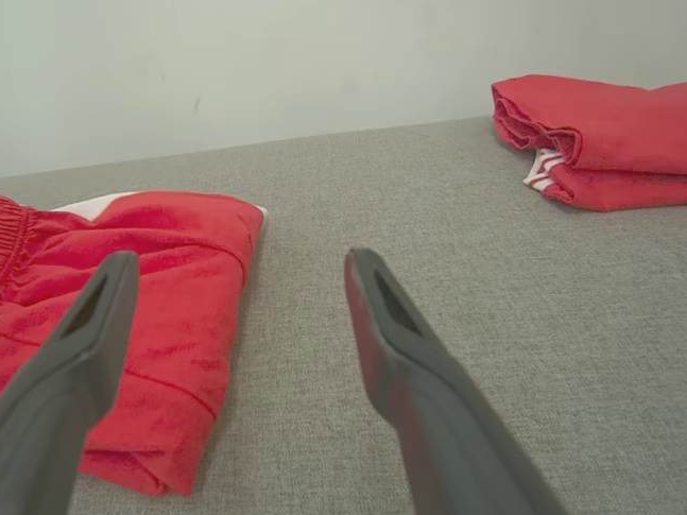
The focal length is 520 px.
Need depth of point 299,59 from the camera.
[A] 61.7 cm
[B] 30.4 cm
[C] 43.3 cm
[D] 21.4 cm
A

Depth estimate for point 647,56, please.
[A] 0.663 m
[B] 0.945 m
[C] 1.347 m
A

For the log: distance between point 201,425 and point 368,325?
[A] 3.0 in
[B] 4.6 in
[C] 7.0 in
B

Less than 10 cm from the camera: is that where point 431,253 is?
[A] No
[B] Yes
A

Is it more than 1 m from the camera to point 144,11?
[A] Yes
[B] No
B

